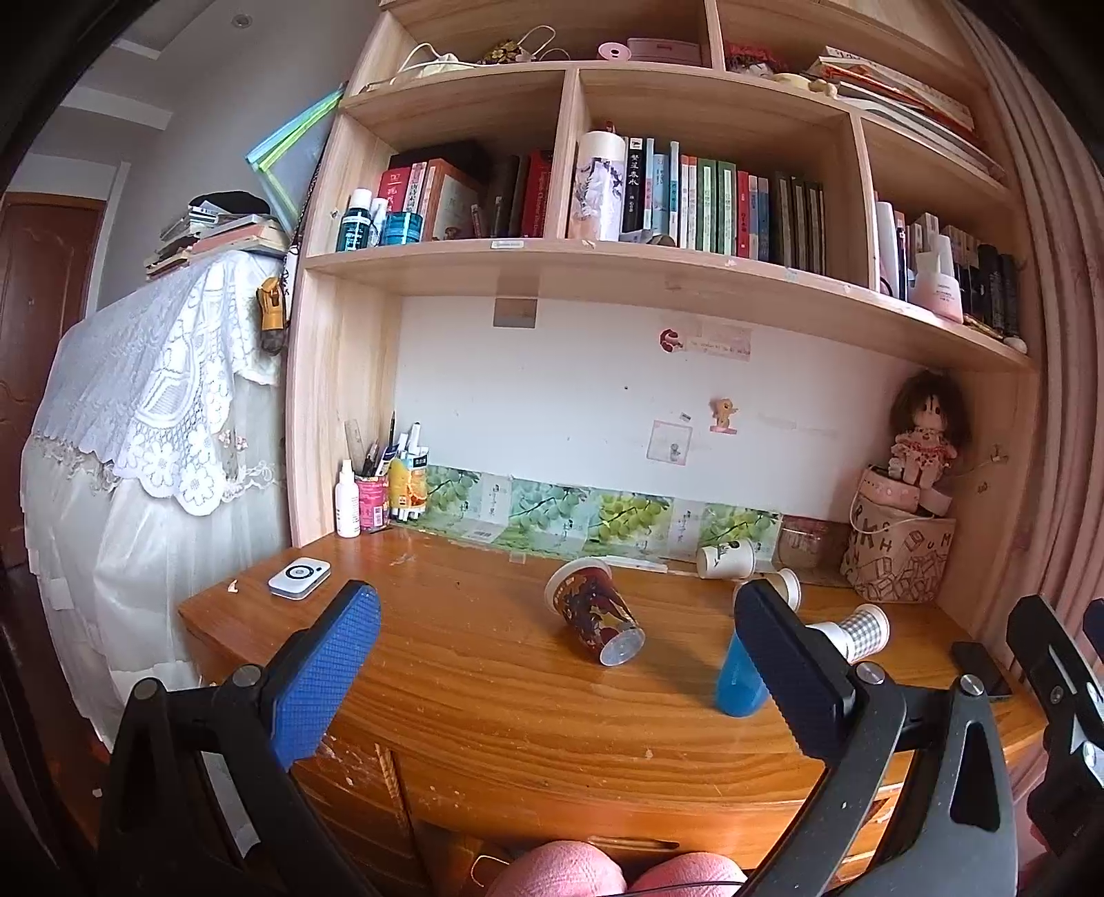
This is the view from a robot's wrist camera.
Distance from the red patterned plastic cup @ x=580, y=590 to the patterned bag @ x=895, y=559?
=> Around 55.9 centimeters.
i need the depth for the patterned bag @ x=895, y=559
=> Depth: 53.5 centimeters.
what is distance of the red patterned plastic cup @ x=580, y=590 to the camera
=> About 46.0 centimeters.
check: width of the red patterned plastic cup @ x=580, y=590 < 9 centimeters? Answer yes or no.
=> Yes.
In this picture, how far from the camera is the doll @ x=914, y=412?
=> About 56.1 centimeters.
